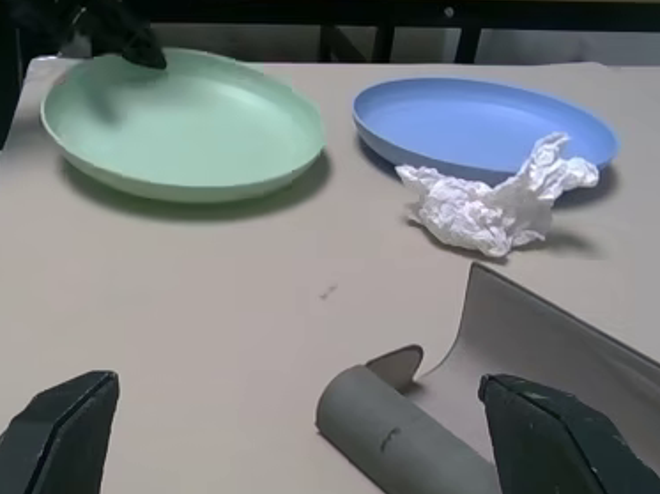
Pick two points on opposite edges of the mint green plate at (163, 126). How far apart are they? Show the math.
Real size ≈ 18.9 cm
Endpoints: (45, 126), (322, 126)
Apparent size = 322 - 45 = 277 px
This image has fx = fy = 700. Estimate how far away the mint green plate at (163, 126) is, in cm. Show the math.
Depth = focal length * real size / apparent size = 700 * 18.9 / 277 = 47.8 cm
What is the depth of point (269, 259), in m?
0.38
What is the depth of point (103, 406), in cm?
11.0
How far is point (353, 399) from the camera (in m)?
0.26
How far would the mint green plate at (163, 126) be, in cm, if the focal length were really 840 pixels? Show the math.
Depth = focal length * real size / apparent size = 840 * 18.9 / 277 = 57.3 cm
